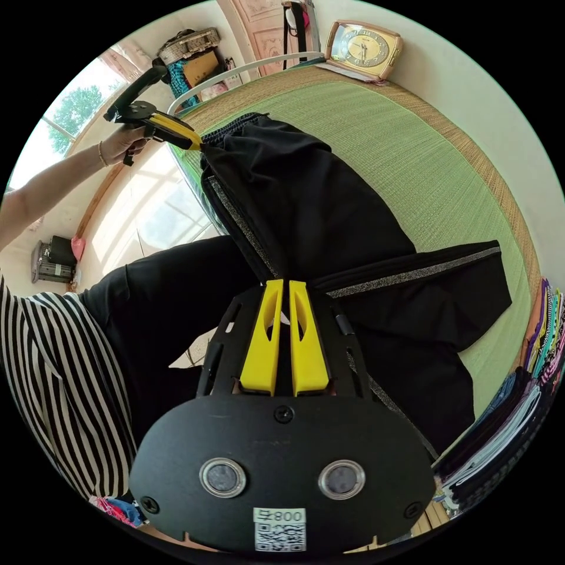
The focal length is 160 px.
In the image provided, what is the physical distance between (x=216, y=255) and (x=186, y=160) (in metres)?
0.227

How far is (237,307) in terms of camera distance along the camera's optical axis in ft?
0.304

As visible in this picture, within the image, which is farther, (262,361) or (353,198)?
(353,198)

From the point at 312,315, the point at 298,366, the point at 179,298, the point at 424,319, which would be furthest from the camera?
the point at 179,298

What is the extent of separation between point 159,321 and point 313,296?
0.697 feet

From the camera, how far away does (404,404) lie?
0.158m

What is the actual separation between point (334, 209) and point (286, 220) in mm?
65

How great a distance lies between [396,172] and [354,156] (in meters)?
0.078

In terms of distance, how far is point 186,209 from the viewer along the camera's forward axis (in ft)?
2.780

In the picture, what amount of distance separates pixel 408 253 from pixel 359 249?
0.218 ft

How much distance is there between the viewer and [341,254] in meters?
0.187

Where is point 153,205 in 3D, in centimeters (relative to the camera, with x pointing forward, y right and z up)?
(86.5, -93.8, 58.4)

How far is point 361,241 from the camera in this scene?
18.6 centimetres

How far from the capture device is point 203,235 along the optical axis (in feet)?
2.686

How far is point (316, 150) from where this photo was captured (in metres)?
0.187

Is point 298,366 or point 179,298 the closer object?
point 298,366

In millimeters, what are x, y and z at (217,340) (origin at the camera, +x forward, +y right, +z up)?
(73, -32, -26)

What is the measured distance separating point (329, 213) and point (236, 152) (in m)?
0.191

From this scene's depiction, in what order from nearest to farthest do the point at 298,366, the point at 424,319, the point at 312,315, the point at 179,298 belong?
the point at 298,366
the point at 312,315
the point at 424,319
the point at 179,298

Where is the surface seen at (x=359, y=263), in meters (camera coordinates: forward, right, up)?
(0.182, 0.089, 0.027)

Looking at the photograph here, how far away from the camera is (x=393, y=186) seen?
0.201 m

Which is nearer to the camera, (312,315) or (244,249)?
(312,315)

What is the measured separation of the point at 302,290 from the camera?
10.7cm
